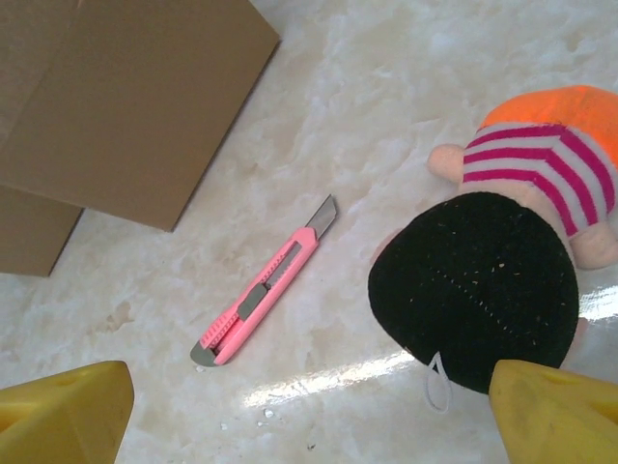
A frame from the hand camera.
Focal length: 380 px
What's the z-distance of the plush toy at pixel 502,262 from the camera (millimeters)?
Depth: 170mm.
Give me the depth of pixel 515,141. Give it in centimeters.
19.6cm or so.
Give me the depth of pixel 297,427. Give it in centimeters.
29.2cm from the camera.
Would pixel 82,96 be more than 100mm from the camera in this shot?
yes
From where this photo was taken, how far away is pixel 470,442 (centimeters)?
Estimated at 23.7cm.
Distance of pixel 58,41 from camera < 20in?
yes
